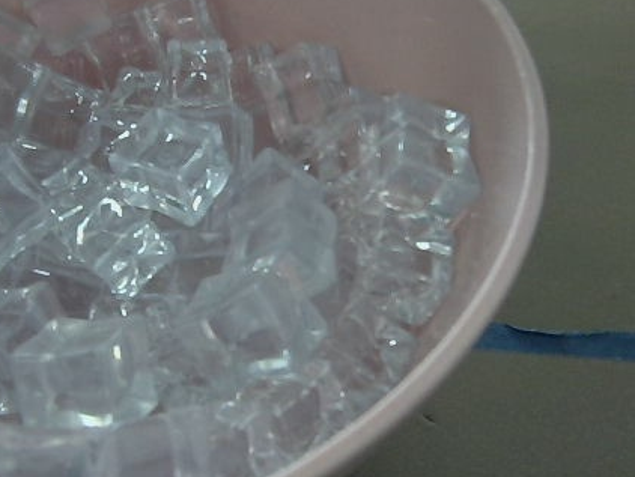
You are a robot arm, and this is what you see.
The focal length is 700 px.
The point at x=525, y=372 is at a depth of 9 inches.
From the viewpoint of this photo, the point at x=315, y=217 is 7 inches away.
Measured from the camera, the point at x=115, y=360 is 6 inches away.
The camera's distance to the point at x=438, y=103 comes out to 7 inches.
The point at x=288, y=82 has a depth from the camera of 8 inches.
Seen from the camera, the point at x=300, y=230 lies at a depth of 7 inches.
